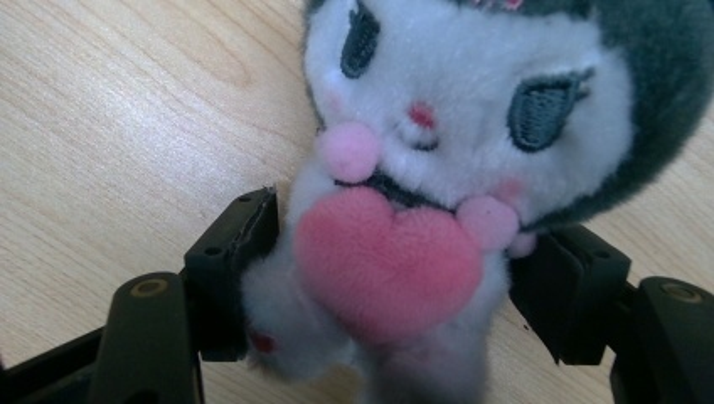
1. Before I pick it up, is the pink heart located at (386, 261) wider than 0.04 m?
no
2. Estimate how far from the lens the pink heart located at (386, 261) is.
0.058 m
